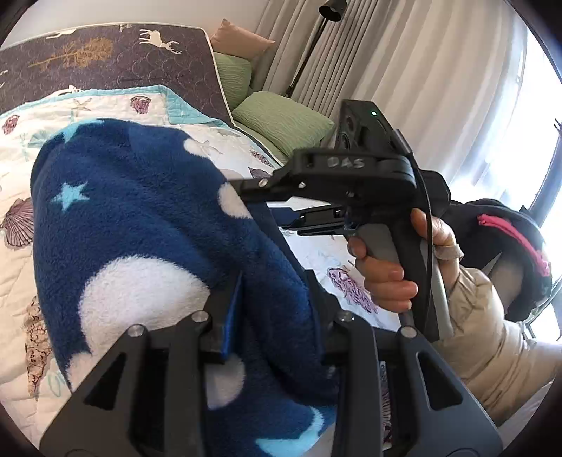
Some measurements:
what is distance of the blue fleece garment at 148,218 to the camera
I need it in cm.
roughly 9.6 centimeters
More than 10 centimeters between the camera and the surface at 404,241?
yes
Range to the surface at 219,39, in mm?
roughly 911 millimeters
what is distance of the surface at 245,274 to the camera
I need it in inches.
roughly 4.1 inches
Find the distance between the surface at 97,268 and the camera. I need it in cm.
roughly 7.2 centimeters
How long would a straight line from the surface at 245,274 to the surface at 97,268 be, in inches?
roughly 2.8 inches
